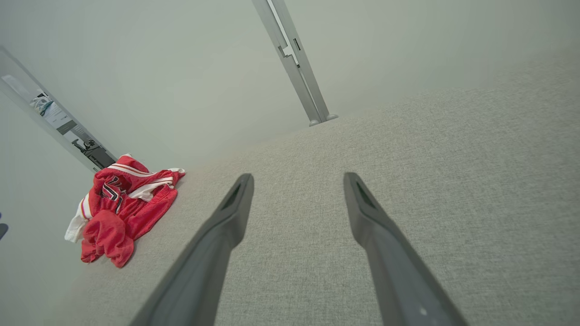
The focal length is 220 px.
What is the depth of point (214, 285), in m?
0.066
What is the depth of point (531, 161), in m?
0.191
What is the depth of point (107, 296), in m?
0.338
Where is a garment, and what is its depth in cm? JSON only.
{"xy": [122, 208], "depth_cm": 44.8}
